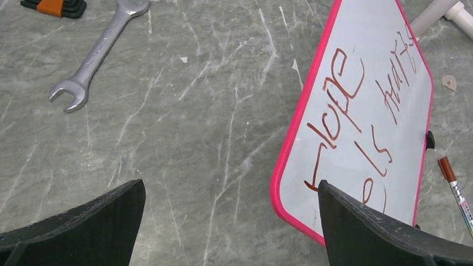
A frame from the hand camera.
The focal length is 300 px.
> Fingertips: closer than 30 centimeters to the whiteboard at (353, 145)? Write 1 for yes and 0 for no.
1
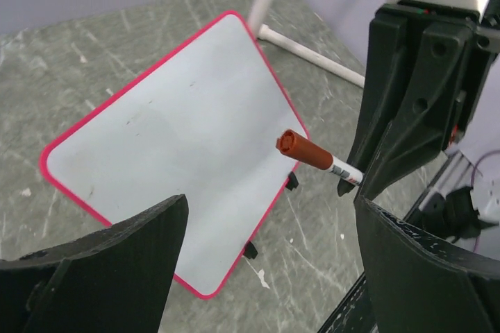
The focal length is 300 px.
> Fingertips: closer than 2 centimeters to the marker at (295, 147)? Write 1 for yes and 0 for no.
0
